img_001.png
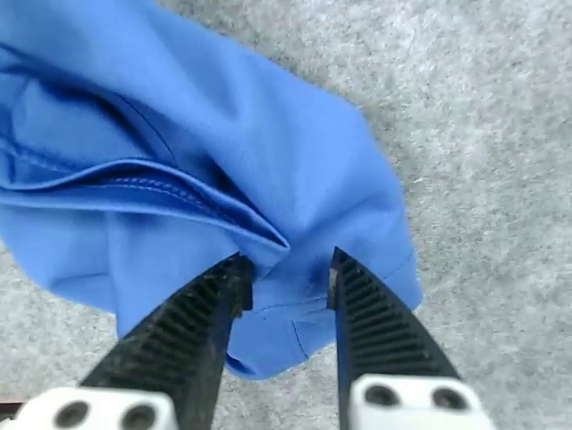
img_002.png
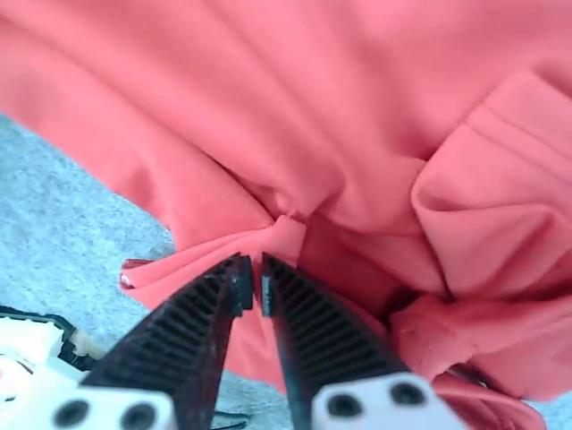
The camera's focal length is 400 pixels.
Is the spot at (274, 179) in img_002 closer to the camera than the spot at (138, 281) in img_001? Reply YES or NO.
YES
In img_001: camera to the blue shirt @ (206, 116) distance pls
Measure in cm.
11.2
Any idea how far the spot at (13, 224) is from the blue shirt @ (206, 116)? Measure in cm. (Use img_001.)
8.4
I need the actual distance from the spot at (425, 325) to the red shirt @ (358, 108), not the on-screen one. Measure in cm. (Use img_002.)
7.0
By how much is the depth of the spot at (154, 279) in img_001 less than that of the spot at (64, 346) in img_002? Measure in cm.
10.3
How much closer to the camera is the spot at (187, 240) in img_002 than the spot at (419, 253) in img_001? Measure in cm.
2.3
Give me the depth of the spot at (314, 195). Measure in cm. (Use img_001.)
12.4
